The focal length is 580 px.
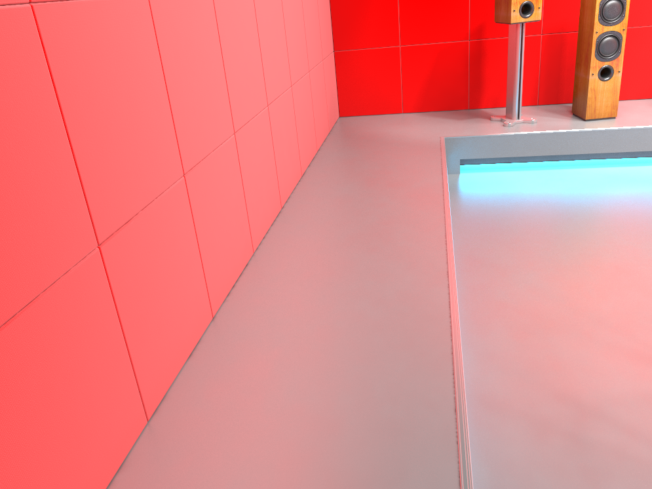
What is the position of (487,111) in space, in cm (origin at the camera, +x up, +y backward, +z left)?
(98, -431, -120)

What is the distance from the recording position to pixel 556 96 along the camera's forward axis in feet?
14.1

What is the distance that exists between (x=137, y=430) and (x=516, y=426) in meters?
1.06

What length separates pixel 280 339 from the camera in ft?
5.87

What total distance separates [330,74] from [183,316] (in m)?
2.97

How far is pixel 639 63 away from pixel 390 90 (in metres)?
1.76

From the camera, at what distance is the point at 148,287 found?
1.50 meters

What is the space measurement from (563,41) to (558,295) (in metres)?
2.54

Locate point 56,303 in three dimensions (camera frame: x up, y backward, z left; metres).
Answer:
(-0.12, -1.14, 0.53)

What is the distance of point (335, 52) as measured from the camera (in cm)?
441

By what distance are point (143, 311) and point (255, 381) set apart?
1.20 feet

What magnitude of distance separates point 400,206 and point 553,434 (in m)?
1.31

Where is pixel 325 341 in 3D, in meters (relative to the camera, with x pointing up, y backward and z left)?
(-0.29, -1.75, 0.00)

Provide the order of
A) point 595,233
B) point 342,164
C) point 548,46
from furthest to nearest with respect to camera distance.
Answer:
1. point 548,46
2. point 342,164
3. point 595,233

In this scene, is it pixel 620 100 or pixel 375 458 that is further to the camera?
pixel 620 100

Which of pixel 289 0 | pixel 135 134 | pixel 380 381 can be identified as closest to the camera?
pixel 135 134

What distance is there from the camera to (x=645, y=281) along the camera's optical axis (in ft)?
7.82

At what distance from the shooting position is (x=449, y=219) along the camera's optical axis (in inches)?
99.2

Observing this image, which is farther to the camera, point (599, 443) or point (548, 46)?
point (548, 46)

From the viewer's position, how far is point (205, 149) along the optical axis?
1.90 m

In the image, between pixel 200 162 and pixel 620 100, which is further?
pixel 620 100

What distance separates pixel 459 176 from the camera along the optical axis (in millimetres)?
3798

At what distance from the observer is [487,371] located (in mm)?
1950
